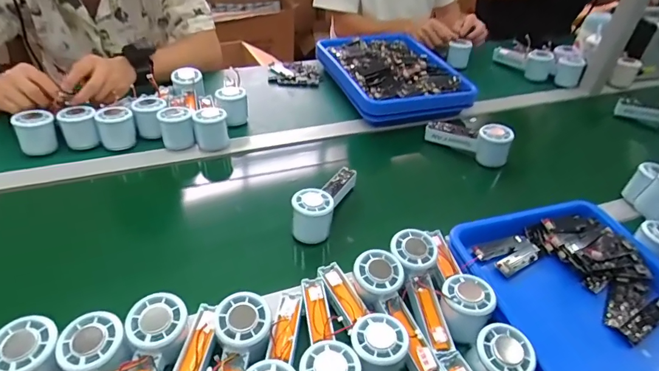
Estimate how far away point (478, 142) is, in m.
0.722
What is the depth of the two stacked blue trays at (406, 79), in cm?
90.5
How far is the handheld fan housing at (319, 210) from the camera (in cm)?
61.8
